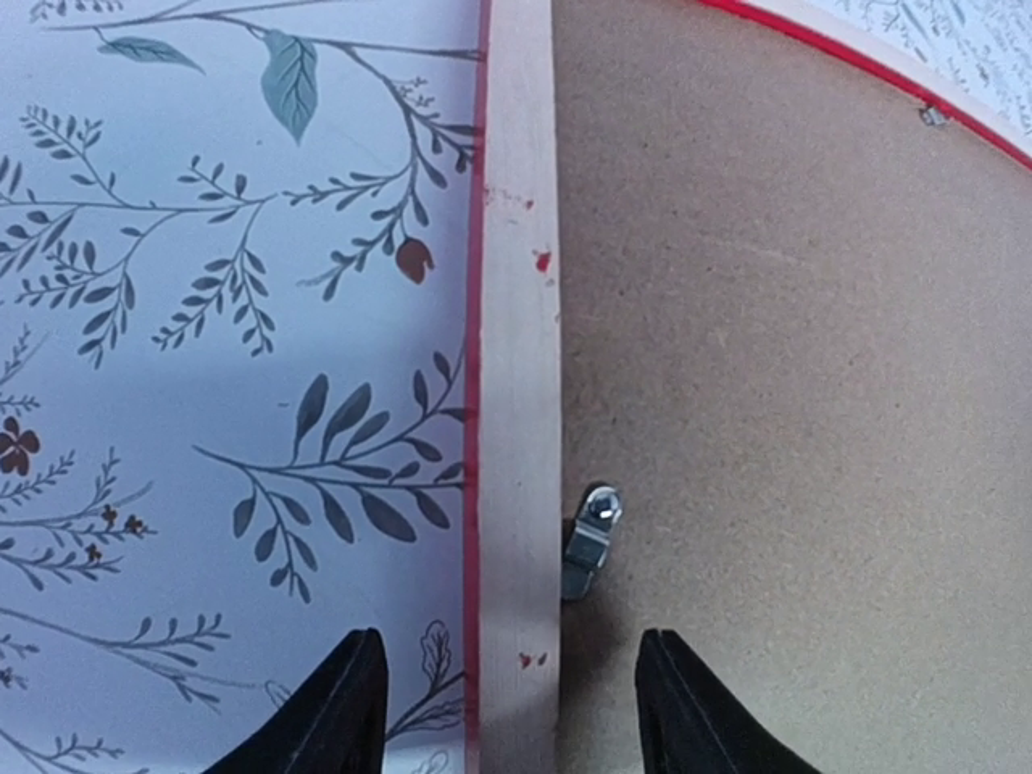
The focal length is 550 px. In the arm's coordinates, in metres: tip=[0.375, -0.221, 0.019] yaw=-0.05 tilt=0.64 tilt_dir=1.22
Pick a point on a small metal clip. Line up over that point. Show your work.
Small metal clip: at (600, 511)
Spot straight below the gripper: (505, 645)
Gap right in the picture ≈ 0.023 m
Gap up in the picture ≈ 0.026 m
Picture right, in the arm's axes = (cos(yaw), sin(yaw)) = (cos(-0.05), sin(-0.05)) = (0.999, -0.050)
Picture up, in the arm's axes = (-sin(yaw), cos(yaw)) = (0.050, 0.999)
Move = gap right * picture right + gap up * picture up = 0.023 * (0.999, -0.050) + 0.026 * (0.050, 0.999) = (0.024, 0.025) m
Target = tip + move = (0.375, -0.221) + (0.024, 0.025) = (0.399, -0.196) m
Distance to move = sqrt(0.024^2 + 0.025^2) = 0.035 m
Lined up before moving (within 0.02 m)? 0.035 >= 0.02, so no
